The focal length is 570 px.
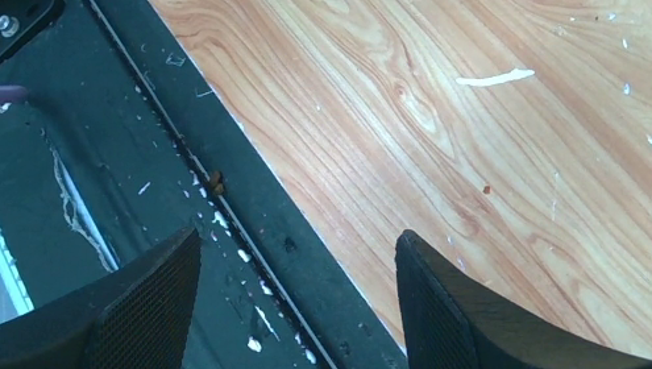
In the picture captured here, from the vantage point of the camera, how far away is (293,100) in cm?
28.9

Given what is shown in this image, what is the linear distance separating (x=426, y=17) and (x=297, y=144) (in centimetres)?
8.9

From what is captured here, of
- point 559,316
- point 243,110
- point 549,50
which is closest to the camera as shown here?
point 559,316

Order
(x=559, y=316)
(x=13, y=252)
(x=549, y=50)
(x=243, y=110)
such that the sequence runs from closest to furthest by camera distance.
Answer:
(x=559, y=316)
(x=549, y=50)
(x=243, y=110)
(x=13, y=252)

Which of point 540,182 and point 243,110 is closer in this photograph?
point 540,182

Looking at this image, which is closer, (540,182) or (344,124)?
(540,182)

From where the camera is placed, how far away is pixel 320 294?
26.7cm

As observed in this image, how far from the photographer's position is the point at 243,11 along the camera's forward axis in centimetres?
31.1

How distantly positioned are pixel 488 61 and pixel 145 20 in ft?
0.659

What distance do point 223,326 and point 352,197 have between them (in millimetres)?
88

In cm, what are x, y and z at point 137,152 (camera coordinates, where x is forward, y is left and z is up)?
(31.2, 10.4, 1.8)

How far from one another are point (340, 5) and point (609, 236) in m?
0.168

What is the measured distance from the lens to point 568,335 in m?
0.082

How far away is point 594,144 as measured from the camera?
0.241 m

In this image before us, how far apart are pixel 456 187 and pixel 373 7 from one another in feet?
0.338

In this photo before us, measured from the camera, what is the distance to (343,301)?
26.3 cm

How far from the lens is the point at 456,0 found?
27.4 cm

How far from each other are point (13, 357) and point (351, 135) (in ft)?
0.723

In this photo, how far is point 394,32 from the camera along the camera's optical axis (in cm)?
28.0

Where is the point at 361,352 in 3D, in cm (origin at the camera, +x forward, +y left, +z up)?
(25.6, -1.6, -7.5)

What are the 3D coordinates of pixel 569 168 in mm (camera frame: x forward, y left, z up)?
(242, -104, 7)

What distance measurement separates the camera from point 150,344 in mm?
106
